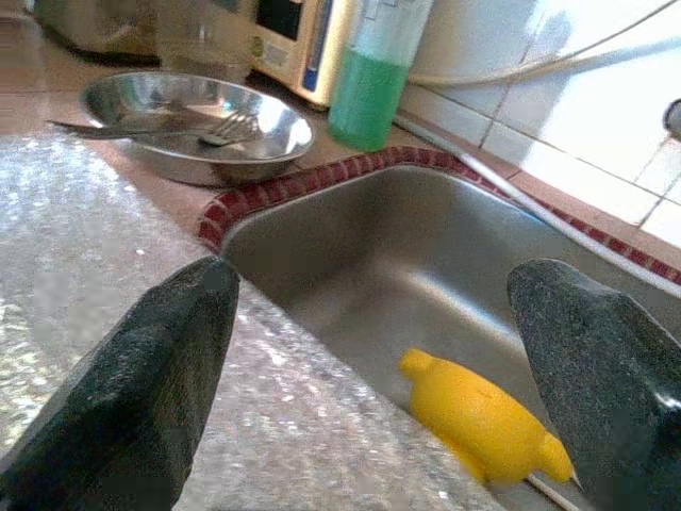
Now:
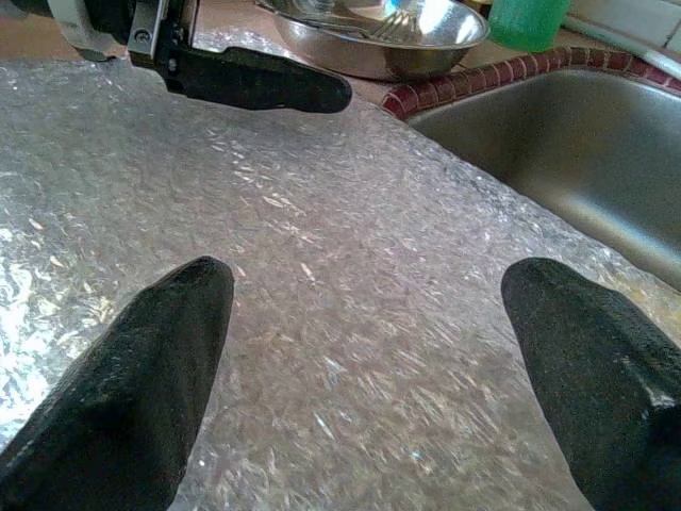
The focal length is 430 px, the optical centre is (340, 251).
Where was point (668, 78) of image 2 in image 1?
[480, 177]
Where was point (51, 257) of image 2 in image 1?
out of view
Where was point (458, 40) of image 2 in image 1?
[287, 150]
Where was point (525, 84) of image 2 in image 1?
[359, 180]
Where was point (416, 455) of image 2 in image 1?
out of view
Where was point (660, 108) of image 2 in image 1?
[475, 201]
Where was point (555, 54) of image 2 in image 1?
[388, 153]
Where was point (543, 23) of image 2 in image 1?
[372, 128]
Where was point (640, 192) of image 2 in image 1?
[469, 271]
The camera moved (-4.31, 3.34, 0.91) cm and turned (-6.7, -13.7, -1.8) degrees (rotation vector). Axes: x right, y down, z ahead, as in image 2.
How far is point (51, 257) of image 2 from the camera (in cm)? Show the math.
Match in image 1: out of view, so can't triangulate
Estimated depth ≈ 12.6 cm
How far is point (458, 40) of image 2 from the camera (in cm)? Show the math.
Match in image 1: (287, 150)
Lens distortion: small
With the camera's turn undone = (287, 150) rotated by (6.7, 13.7, 1.8) degrees = (395, 95)
Parallax in x = 395 − 458 = -63 px
Pixels from centre = 395 − 340 = 55 px
Depth = (focal length × move right − pixels from centre × move ahead) / parallax = (430 × (-4.31) − 55 × 0.91) / (-63) = (-1853.3 − 50.05) / (-63) = -1903.35 / (-63) = 30.2 cm
